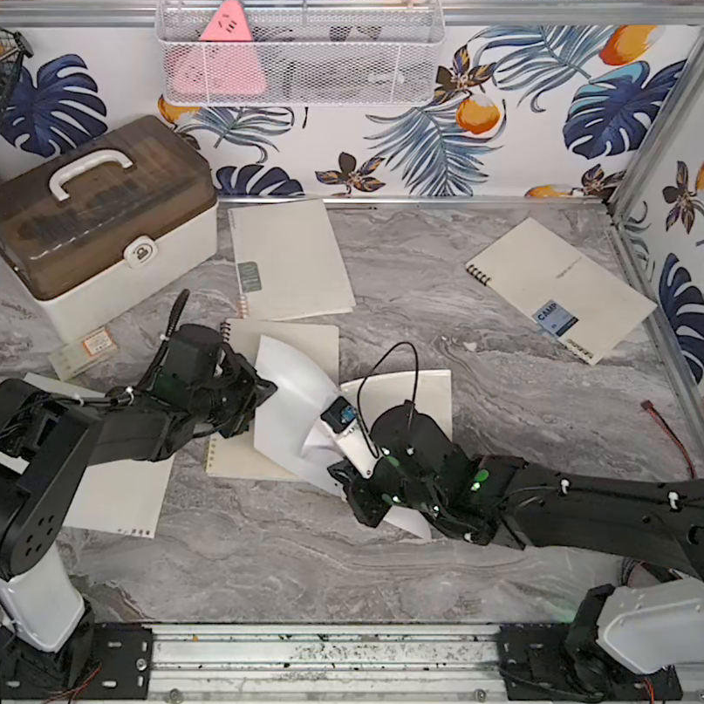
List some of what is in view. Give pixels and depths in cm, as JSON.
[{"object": "cream spiral notebook", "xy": [287, 263], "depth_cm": 114.1}, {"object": "brown lid storage box", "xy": [93, 227], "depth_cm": 91.9}, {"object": "cream notebook", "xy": [571, 297], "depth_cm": 110.5}]
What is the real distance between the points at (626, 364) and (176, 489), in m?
0.715
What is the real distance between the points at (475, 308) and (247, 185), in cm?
48.3
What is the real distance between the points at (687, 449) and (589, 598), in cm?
35.1
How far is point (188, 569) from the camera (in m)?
0.833
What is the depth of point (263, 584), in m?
0.819
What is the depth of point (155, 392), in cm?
77.3
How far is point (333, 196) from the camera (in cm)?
128.0
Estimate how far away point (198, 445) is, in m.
0.935
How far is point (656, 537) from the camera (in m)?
0.489
